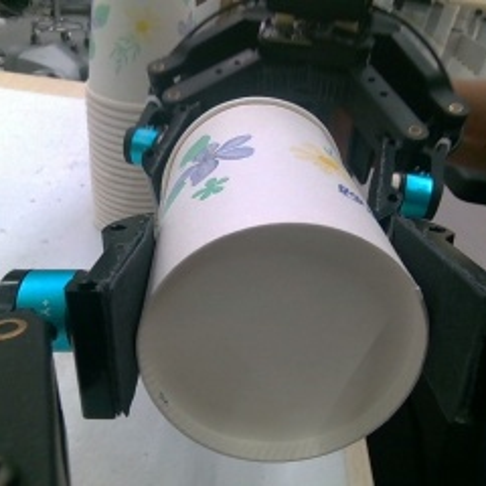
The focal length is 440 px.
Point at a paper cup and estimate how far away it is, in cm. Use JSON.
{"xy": [282, 335], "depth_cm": 8.2}
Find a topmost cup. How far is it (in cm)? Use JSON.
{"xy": [142, 27], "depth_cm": 23.2}
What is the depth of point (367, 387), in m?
0.09
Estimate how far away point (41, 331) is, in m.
0.07
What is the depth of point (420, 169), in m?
0.16
